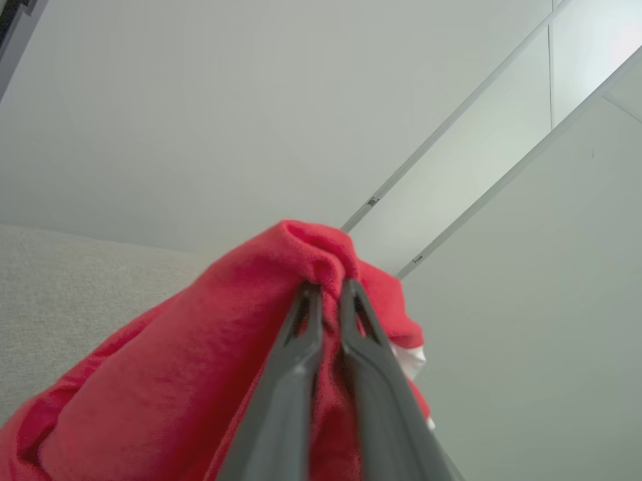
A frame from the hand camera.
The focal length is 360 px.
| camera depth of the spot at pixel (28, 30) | 49.5 cm |
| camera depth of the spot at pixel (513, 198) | 101.1 cm |
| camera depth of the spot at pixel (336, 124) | 92.8 cm |
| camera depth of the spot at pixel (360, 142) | 102.3 cm |
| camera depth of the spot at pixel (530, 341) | 92.6 cm |
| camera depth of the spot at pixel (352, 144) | 100.7 cm |
